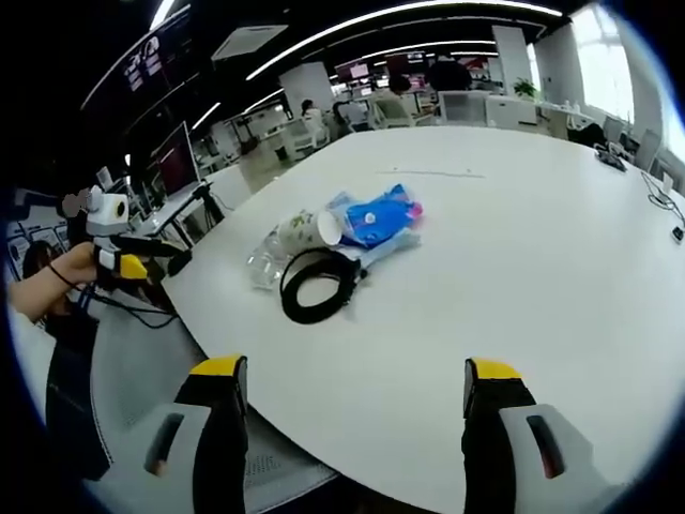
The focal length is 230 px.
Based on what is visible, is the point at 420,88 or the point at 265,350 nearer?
the point at 265,350

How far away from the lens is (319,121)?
2.966m

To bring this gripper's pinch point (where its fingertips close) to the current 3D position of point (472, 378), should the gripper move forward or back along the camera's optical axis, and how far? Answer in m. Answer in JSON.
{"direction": "back", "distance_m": 0.048}

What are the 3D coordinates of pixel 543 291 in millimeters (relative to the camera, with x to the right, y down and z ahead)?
(232, 38, 201)

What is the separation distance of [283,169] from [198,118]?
9.960 ft

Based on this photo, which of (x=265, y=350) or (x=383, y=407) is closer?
(x=383, y=407)

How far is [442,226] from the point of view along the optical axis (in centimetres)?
34.2

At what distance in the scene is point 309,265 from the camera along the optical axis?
348 millimetres

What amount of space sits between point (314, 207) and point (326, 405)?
43.1 centimetres

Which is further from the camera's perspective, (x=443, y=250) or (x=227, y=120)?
(x=227, y=120)

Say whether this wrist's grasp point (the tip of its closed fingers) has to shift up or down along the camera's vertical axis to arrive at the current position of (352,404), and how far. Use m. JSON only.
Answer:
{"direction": "down", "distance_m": 0.082}

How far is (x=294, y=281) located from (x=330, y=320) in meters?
0.096

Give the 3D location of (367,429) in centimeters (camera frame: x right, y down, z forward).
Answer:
(1.3, 15.3, 16.2)

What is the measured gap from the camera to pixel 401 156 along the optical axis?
63.9 centimetres

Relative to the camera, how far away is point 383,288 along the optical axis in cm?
28.3

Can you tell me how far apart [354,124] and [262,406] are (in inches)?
134.78

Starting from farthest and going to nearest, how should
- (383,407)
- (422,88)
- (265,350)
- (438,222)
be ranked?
(422,88) → (438,222) → (265,350) → (383,407)

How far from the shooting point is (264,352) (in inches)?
10.04

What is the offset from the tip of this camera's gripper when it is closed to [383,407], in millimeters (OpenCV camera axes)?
(17, 80, 48)

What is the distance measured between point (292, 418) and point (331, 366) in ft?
0.237

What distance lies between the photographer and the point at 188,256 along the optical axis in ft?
1.755

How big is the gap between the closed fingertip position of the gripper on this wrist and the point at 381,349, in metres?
0.104

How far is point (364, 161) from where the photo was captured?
2.257 feet

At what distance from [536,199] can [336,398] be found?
47.7 cm

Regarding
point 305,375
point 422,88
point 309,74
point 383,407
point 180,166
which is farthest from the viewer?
point 309,74

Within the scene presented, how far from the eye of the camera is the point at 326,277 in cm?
32.7

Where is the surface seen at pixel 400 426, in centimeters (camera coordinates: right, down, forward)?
(4.2, 14.7, 15.7)
